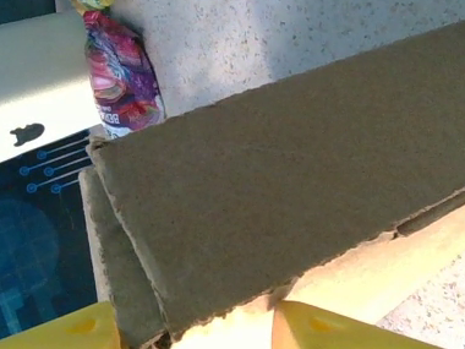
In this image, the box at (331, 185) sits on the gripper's right.
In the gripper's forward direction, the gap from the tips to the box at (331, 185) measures 0.013 m.
